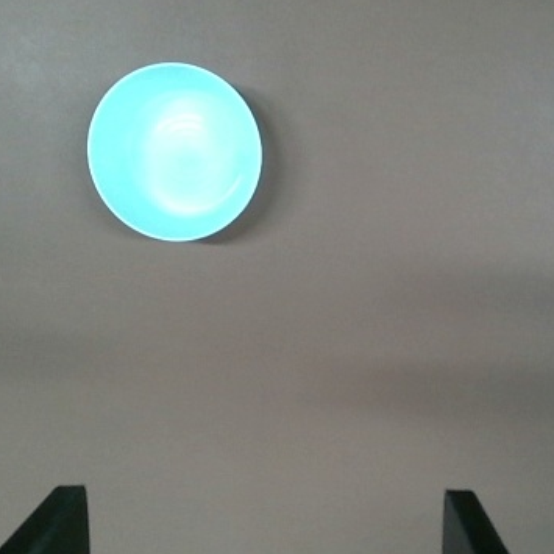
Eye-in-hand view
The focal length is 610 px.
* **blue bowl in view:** Yep
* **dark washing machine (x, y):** Not in this picture
